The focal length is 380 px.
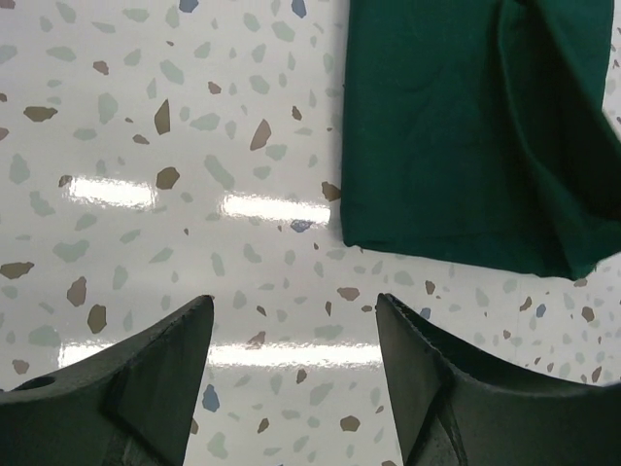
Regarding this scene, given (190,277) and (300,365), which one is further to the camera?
(300,365)

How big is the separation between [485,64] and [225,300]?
0.31 meters

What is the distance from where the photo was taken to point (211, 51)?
0.963ft

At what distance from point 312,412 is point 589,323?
330mm

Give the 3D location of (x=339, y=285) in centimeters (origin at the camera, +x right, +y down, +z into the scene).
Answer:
(2.5, 4.5, 32.4)

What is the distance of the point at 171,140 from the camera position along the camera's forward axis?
0.932ft

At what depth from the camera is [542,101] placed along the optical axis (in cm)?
36.0

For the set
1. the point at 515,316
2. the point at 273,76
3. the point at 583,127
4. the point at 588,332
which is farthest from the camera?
the point at 588,332

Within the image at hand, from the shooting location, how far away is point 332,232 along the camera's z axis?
32.3cm

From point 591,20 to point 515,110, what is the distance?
132mm

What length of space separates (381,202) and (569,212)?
7.42 inches

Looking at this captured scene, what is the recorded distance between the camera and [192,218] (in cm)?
28.9

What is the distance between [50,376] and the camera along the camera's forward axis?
0.08 m

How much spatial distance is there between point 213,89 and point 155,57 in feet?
0.15

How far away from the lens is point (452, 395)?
7.2 cm

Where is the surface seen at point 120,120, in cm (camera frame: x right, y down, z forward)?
(-13.7, -8.1, 27.4)

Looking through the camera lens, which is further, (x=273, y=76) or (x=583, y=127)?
(x=583, y=127)

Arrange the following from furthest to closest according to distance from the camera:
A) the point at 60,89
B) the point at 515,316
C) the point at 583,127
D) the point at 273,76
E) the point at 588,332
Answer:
1. the point at 588,332
2. the point at 515,316
3. the point at 583,127
4. the point at 273,76
5. the point at 60,89

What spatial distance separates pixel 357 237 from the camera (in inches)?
12.51

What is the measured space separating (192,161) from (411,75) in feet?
0.65

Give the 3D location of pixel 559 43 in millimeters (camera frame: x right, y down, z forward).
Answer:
(232, -177, 348)

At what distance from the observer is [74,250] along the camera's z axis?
265 mm

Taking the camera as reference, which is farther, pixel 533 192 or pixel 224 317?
pixel 533 192
